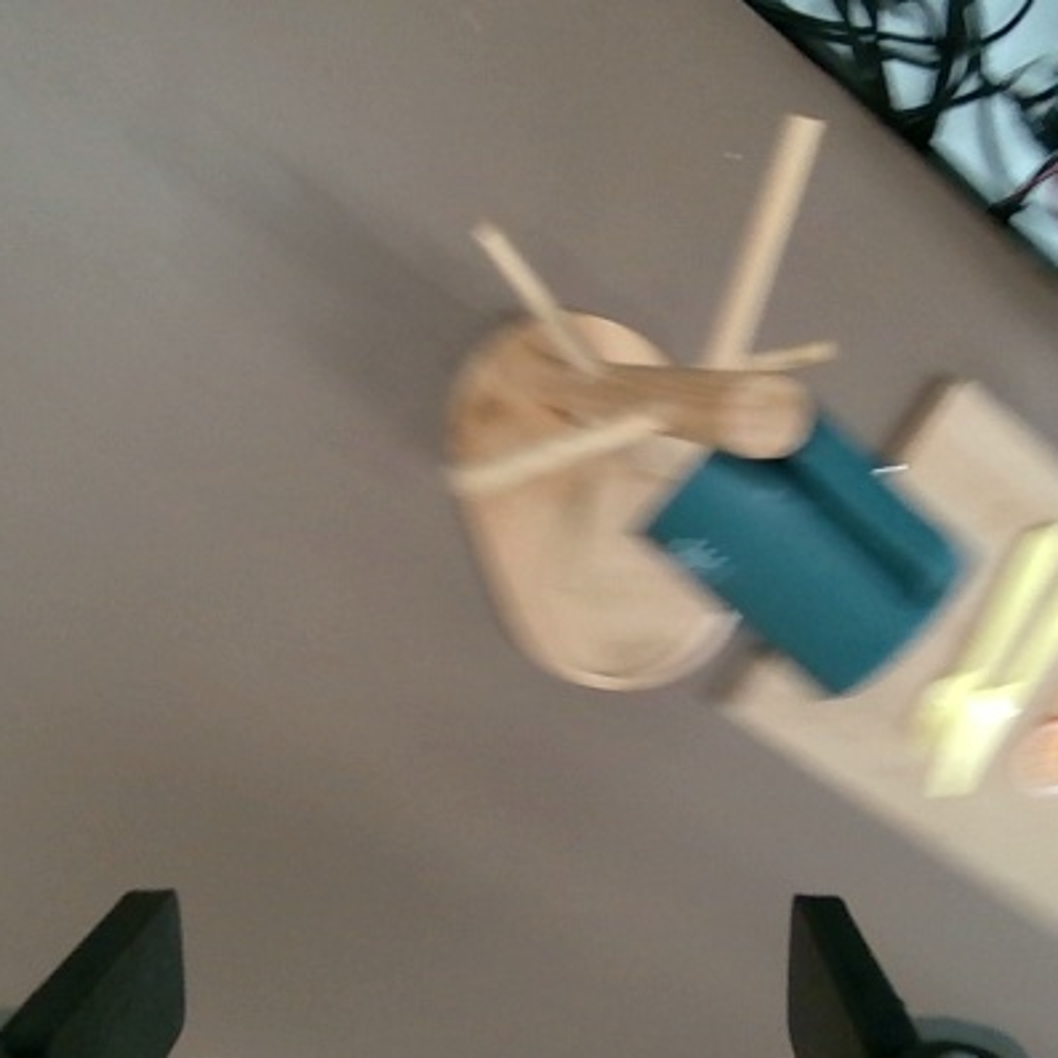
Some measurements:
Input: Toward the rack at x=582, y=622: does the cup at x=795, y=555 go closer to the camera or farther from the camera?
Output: farther
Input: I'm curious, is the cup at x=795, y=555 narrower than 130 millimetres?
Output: yes
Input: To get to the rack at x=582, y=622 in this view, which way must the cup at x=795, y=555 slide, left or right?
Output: left
